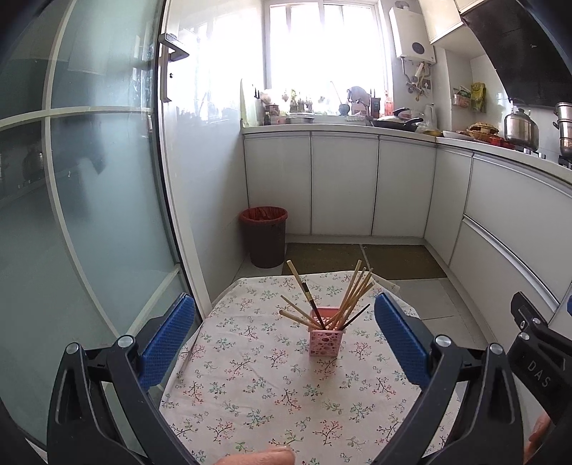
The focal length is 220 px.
Q: the depth at the pink holder @ (x=328, y=338)?
Options: 85 centimetres | 167 centimetres | 43 centimetres
A: 43 centimetres
Q: From where the camera sits, does the surface at (x=276, y=349) lie nearer than the surface at (x=200, y=76)?
Options: No | Yes
A: Yes
Q: From the camera, how far is the surface at (x=312, y=234)?
Options: 146 centimetres | 245 centimetres
A: 146 centimetres
Q: Is the surface at (x=303, y=224) at less than 90 centimetres from the camera?
Options: No | Yes
A: No
Q: Measure how far the pink holder @ (x=328, y=338) and the surface at (x=276, y=349) are from each other.
Options: 71 centimetres | 14 centimetres | 41 centimetres | 24 centimetres
A: 14 centimetres
